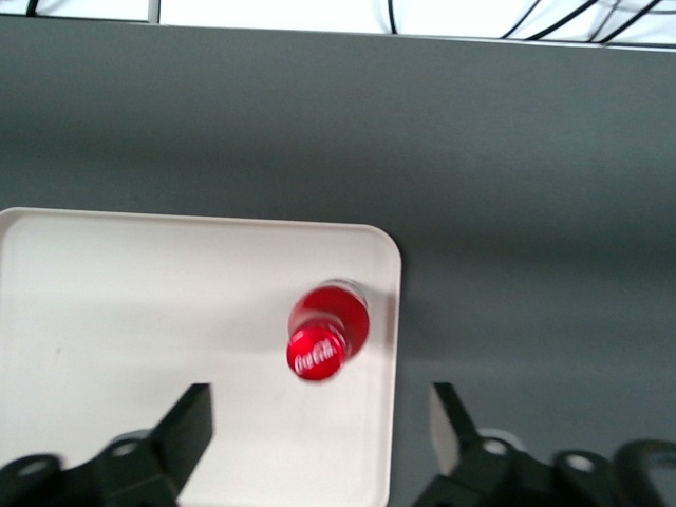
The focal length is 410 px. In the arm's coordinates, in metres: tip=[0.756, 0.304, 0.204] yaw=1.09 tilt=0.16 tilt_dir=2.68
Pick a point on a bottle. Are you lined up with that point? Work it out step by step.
Bottle: pixel (329, 331)
Where the gripper would land: (322, 372)
Offset right in the picture ≈ 0.004 m
Offset up in the picture ≈ 0.019 m
Picture right, in the arm's axes = (cos(yaw), sin(yaw)) = (cos(1.09), sin(1.09)) = (0.462, 0.887)
Picture up, in the arm's axes = (-sin(yaw), cos(yaw)) = (-0.887, 0.462)
Move = offset right * picture right + offset up * picture up = 0.004 * (0.462, 0.887) + 0.019 * (-0.887, 0.462) = (-0.015, 0.012) m
New position = tip + move = (0.756, 0.304) + (-0.015, 0.012) = (0.741, 0.316) m
Length of the move = sqrt((-0.015)^2 + 0.012^2) = 0.019 m
Lined up (within 0.02 m)? 0.019 < 0.02, so yes
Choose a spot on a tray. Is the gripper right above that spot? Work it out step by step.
Tray: pixel (127, 316)
Where the gripper would land: (322, 372)
Offset right in the picture ≈ -0.187 m
Offset up in the picture ≈ 0.008 m
Picture right, in the arm's axes = (cos(yaw), sin(yaw)) = (cos(1.09), sin(1.09)) = (0.462, 0.887)
Picture up, in the arm's axes = (-sin(yaw), cos(yaw)) = (-0.887, 0.462)
Move = offset right * picture right + offset up * picture up = -0.187 * (0.462, 0.887) + 0.008 * (-0.887, 0.462) = (-0.093, -0.162) m
New position = tip + move = (0.756, 0.304) + (-0.093, -0.162) = (0.663, 0.142) m
Length of the move = sqrt((-0.093)^2 + (-0.162)^2) = 0.187 m
Lined up (within 0.02 m)? 0.187 >= 0.02, so no
